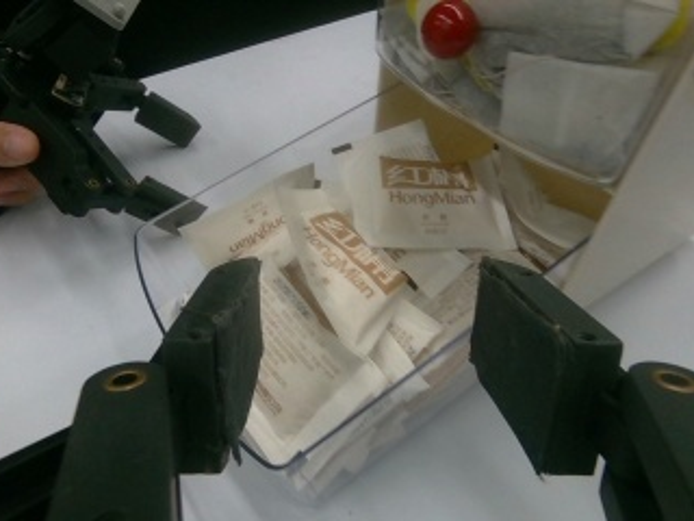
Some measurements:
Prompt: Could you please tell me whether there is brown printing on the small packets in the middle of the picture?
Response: Yes, there is.

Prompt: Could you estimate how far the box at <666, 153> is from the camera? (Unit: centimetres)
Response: Approx. 14.8 cm

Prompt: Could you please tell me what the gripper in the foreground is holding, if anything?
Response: It isn't holding anything; its jaws are open and empty.

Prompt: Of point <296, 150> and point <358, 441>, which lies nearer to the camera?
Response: Point <358, 441>

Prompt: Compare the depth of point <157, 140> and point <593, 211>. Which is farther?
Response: Point <157, 140>

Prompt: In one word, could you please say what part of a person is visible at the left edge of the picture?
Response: Hand

